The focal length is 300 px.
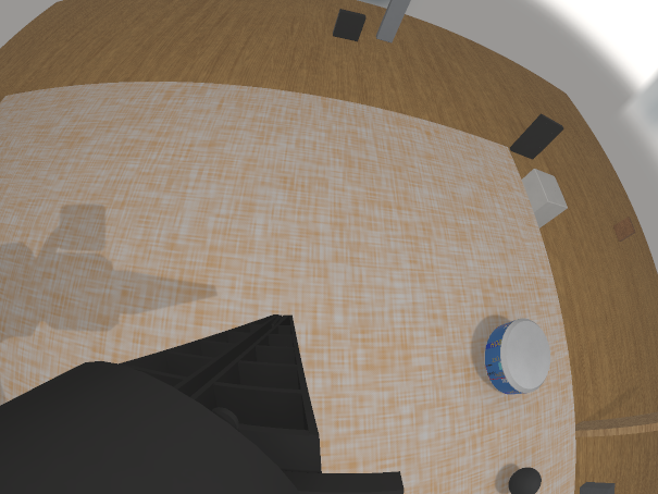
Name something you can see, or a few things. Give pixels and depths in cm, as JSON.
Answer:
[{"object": "can", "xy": [517, 357], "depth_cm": 25.1}, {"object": "ball", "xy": [524, 482], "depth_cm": 19.4}]

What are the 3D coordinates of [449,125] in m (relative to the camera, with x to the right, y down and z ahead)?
(0.922, -0.936, 2.041)

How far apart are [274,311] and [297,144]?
0.204 meters

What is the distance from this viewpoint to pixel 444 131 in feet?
1.426

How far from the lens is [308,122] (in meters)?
0.372

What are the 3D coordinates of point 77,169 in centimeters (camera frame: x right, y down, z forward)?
(-31.2, -9.1, 26.9)

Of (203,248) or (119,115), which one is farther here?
(119,115)

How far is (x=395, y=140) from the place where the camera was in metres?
0.393

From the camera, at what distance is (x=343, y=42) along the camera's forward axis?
228.0 centimetres

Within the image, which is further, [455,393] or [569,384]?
[569,384]

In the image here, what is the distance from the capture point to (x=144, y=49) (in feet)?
5.766

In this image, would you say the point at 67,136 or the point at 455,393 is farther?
the point at 67,136

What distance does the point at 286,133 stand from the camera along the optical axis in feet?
1.165

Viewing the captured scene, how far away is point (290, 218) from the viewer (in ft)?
1.001

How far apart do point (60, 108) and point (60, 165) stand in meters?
0.140

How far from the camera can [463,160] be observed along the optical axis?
1.356 feet

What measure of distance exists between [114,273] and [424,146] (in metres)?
0.422

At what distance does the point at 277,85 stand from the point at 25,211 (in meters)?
1.893
